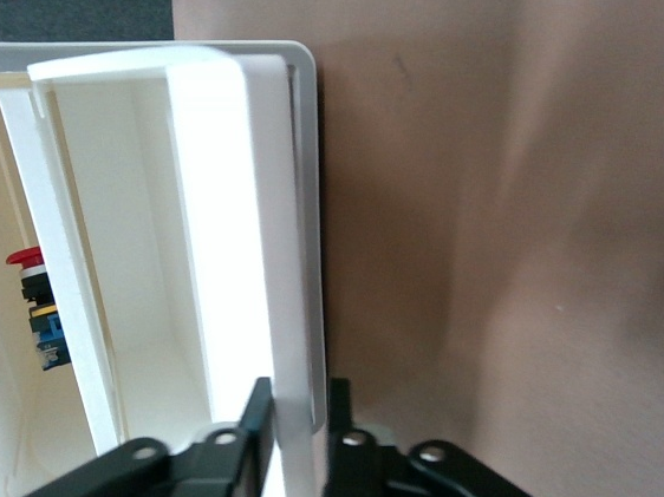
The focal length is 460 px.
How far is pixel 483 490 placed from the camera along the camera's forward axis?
97 mm

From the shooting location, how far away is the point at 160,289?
0.471 metres

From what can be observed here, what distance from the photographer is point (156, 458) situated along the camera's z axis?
0.358 ft

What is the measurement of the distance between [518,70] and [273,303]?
11.3 cm

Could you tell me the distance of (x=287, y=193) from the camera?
144 mm

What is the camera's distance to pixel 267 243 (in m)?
0.144

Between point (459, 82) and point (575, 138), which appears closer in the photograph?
point (575, 138)

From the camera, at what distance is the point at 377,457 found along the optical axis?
0.112m

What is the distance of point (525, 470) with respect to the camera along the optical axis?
7.10 inches

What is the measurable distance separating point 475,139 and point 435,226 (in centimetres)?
4.5

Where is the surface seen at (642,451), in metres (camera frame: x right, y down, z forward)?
(0.093, 0.061, 0.137)

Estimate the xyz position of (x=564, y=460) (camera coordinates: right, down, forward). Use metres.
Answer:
(0.083, 0.076, 0.163)

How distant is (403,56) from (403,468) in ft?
0.551

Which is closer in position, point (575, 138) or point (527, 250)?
point (575, 138)

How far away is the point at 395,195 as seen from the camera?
0.228 meters

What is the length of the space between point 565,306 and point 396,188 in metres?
0.100

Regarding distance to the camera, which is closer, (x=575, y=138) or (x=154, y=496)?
(x=154, y=496)
